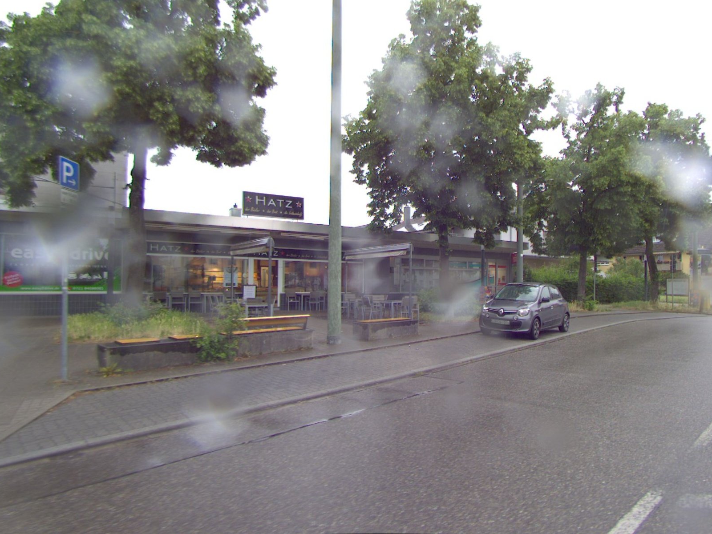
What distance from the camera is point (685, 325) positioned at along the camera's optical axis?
6289 millimetres

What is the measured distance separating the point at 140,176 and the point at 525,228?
62.5 feet

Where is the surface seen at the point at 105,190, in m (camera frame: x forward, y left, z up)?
(17.47, 9.58, 2.82)

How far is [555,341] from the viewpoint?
1104 centimetres

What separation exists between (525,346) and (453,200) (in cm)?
933

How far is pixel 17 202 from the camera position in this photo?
42.6 feet

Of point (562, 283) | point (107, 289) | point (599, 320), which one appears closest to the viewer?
point (107, 289)

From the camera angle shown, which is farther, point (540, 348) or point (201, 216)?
point (201, 216)

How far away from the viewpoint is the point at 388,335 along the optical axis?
1134cm

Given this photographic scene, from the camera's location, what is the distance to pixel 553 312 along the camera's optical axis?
43.1 ft

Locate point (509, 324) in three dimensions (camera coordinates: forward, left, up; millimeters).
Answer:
(12063, -4321, -1551)

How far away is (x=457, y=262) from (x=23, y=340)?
21.3m

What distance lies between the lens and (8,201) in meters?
12.7

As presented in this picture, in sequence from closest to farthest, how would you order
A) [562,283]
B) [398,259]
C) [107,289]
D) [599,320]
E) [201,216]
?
[107,289]
[599,320]
[201,216]
[398,259]
[562,283]

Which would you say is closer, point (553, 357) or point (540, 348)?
point (553, 357)

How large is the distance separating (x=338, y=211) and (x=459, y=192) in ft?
29.0

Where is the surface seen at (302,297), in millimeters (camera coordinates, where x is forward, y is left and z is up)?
(21572, 2574, -1426)

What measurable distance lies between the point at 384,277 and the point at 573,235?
1018cm

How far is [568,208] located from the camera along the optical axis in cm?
2312

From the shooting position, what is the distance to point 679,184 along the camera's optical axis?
2367cm

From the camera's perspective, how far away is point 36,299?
16709 mm

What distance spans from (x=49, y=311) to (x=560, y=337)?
57.8ft

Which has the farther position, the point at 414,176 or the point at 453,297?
the point at 453,297
